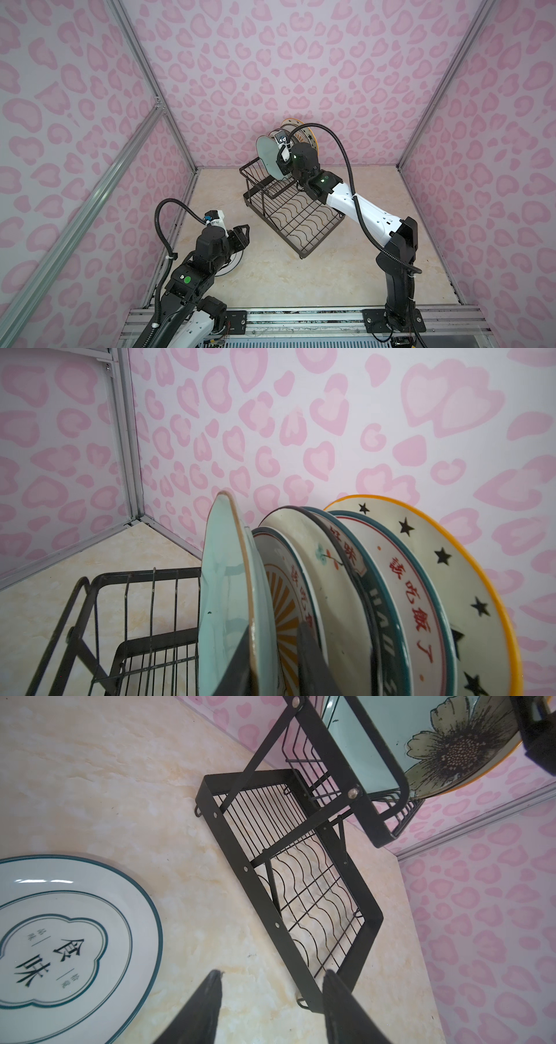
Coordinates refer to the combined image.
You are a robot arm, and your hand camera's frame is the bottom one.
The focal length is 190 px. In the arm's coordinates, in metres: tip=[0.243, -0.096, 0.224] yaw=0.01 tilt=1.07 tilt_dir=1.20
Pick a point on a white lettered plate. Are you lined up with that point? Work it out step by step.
White lettered plate: pixel (74, 931)
Spot straight below the gripper: (173, 982)
Offset right in the image ≈ -0.112 m
Offset up in the image ≈ 0.048 m
Image right, in the arm's axes = (cos(yaw), sin(yaw)) = (cos(0.01), sin(0.01)) = (1.000, 0.010)
Image up, in the arm's axes = (-sin(yaw), cos(yaw)) = (-0.010, 1.000)
Move = offset right × image right + offset up × image up = -0.112 × (1.000, 0.010) + 0.048 × (-0.010, 1.000) = (-0.112, 0.047) m
New position = tip + move = (0.243, -0.096) + (-0.112, 0.047) = (0.131, -0.049) m
Distance to move = √((-0.112)² + 0.047²) = 0.121 m
Lined up (within 0.02 m)? 0.121 ≥ 0.02, so no
